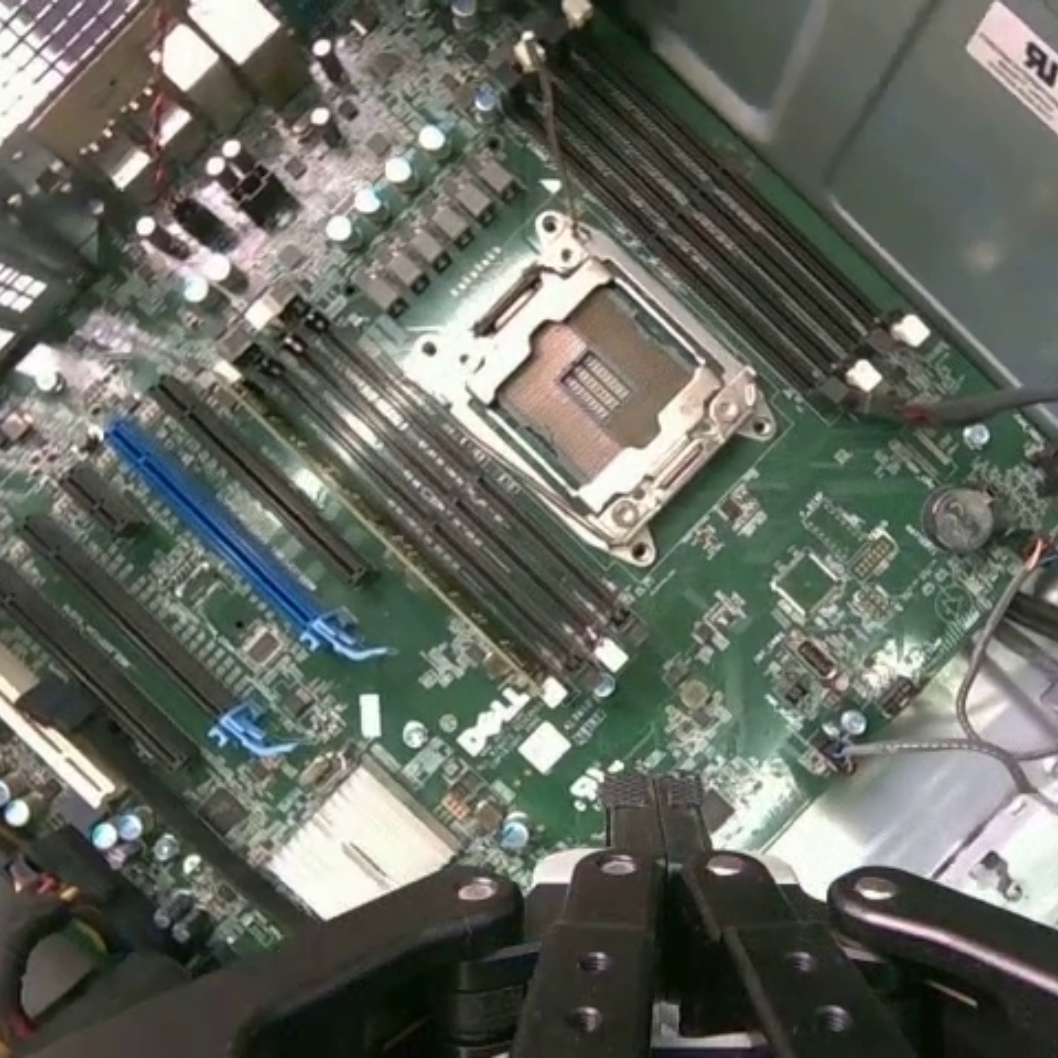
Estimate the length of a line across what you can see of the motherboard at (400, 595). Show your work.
Physical size ≈ 31.0 cm
Endpoints: (133, 878), (788, 187)
Apparent size = sqrt((788 - 133)^2 + (878 - 187)^2) = 952 px
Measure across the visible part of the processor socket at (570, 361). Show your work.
Physical size ≈ 8.3 cm
Endpoints: (500, 295), (690, 476)
Apparent size = sqrt((690 - 500)^2 + (476 - 295)^2) = 262 px
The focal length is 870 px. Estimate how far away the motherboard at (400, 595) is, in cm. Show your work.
Distance from the camera = focal length * physical size / apparent size = 870 * 31.0 / 952 = 28.3 cm
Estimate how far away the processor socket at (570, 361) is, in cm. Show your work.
Distance from the camera = focal length * physical size / apparent size = 870 * 8.3 / 262 = 27.6 cm
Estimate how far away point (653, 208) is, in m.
0.279
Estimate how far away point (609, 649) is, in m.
0.263
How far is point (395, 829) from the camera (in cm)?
27.0
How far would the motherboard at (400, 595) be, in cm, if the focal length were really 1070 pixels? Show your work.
Distance from the camera = focal length * physical size / apparent size = 1070 * 31.0 / 952 = 34.8 cm
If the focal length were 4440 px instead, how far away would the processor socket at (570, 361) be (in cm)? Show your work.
Distance from the camera = focal length * physical size / apparent size = 4440 * 8.3 / 262 = 140.7 cm
